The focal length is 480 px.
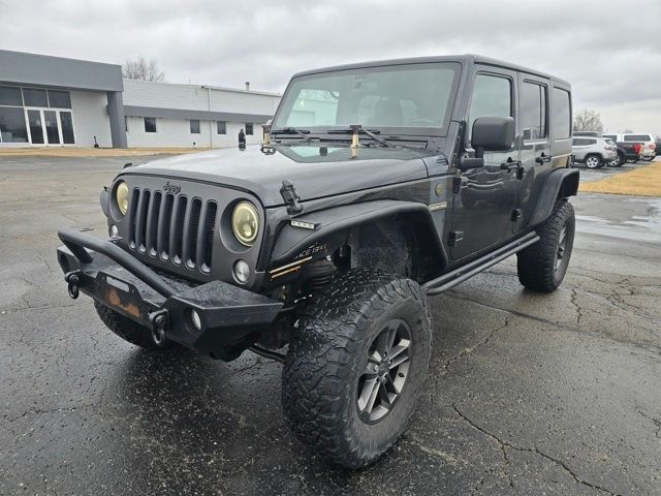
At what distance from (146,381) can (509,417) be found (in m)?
2.21

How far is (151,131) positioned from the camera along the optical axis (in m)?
35.7

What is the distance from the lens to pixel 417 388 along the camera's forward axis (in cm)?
252

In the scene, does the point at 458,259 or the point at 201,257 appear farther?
the point at 458,259

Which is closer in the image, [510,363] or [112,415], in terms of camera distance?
[112,415]

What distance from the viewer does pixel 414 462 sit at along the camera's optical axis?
232 cm

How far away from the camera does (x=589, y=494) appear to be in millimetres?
2121

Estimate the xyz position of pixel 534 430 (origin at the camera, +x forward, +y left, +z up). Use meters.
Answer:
(2.58, -1.11, -0.99)

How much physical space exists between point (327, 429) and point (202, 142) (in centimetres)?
3957

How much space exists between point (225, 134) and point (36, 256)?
118 feet

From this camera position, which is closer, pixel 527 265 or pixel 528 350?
pixel 528 350

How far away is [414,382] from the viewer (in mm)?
2508

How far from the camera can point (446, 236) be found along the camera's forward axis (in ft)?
10.0

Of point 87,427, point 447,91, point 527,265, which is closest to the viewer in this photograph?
point 87,427

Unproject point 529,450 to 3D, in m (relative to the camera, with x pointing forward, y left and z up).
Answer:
(2.41, -1.01, -1.02)

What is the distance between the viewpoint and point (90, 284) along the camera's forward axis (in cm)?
235

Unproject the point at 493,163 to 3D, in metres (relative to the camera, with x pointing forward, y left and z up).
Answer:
(3.40, -1.16, 0.60)

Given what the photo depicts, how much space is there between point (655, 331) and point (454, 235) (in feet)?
7.30

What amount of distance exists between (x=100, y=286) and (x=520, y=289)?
414 cm

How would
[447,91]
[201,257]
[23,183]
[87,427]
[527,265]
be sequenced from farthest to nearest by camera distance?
[23,183] > [527,265] > [447,91] > [87,427] > [201,257]

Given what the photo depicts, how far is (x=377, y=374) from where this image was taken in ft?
7.60

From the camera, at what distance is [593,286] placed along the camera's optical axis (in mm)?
5176

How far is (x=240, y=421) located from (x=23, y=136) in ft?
105
